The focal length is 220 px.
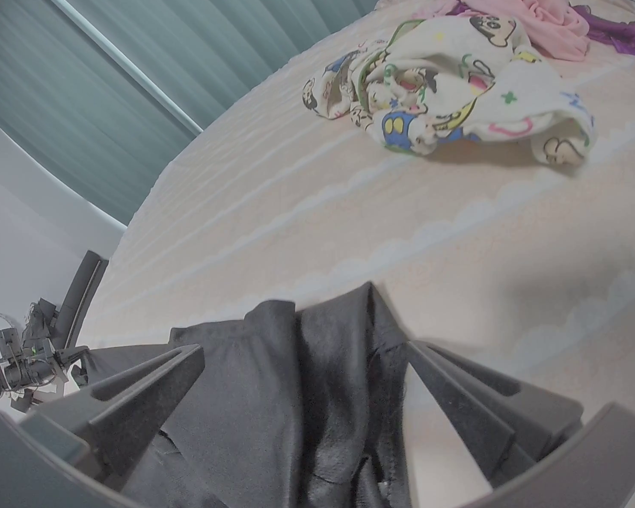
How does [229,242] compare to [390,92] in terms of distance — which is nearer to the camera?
[390,92]

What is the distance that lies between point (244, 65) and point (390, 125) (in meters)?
1.41

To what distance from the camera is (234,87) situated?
109.4 centimetres

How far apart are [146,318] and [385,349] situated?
0.34 meters

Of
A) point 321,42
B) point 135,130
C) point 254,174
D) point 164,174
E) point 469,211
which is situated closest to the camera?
point 469,211

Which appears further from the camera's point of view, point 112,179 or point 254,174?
point 112,179

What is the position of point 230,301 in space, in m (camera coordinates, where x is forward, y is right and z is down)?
(0.188, -0.077, 0.044)

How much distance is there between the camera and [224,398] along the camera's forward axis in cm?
12.3

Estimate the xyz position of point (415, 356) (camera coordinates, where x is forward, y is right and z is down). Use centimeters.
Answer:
(8.7, 4.2, 4.4)

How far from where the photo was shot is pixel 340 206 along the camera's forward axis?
174 mm

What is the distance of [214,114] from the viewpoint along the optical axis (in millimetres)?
1218

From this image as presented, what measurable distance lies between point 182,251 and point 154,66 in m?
1.50

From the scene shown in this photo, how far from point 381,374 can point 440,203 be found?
0.10 m

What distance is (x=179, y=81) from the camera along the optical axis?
3.245 ft

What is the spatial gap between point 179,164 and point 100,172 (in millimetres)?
1449

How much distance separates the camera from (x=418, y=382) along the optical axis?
9.4cm

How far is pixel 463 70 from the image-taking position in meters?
0.12

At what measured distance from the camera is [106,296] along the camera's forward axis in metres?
0.53

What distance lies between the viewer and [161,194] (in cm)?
71.1

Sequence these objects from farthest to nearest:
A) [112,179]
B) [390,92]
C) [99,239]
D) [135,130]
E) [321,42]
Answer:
[99,239], [112,179], [135,130], [321,42], [390,92]

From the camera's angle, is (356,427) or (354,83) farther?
(354,83)

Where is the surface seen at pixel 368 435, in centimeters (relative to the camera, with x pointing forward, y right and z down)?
(8.6, 2.5, 8.3)
